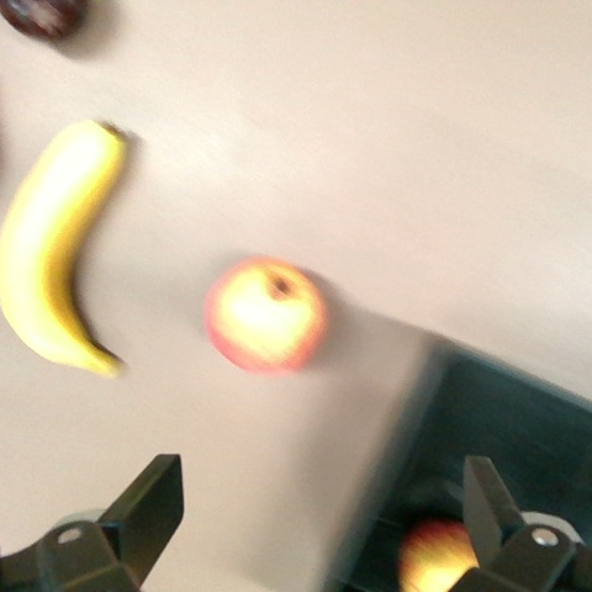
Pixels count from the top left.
Query: Moving the banana located at column 57, row 204 toward the apple located at column 265, row 313: is that a move to the left or to the right in this view?
Result: Right.
Query: Within the camera frame, is the apple located at column 265, row 313 situated up or down from the banana located at column 57, row 204?
Result: Down.
